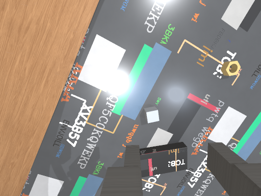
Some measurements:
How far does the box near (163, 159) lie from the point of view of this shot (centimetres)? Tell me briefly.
I'd say 27.3 cm.
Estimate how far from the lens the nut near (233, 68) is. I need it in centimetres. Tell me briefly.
25.7 cm, roughly.
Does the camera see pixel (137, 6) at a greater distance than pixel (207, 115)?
no
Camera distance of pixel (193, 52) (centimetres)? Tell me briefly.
It's 24.6 cm away.
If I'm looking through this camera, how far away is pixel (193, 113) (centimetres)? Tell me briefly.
27.8 cm from the camera.
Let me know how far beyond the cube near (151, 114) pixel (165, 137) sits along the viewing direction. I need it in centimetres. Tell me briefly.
That's about 4.2 cm.
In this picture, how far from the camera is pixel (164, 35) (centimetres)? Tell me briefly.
It's 23.3 cm away.
